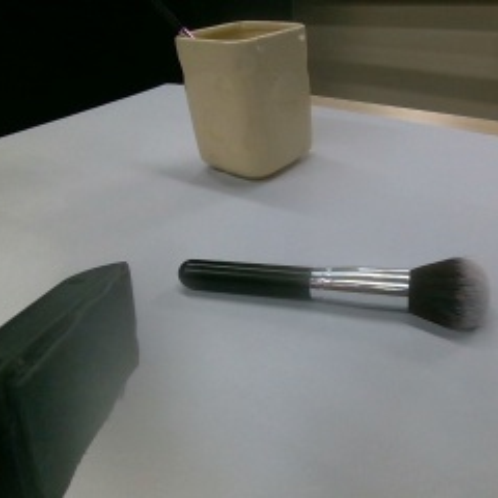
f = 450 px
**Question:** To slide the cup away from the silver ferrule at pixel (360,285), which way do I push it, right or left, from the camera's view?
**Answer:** left

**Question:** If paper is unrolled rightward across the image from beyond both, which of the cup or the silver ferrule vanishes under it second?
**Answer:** the silver ferrule

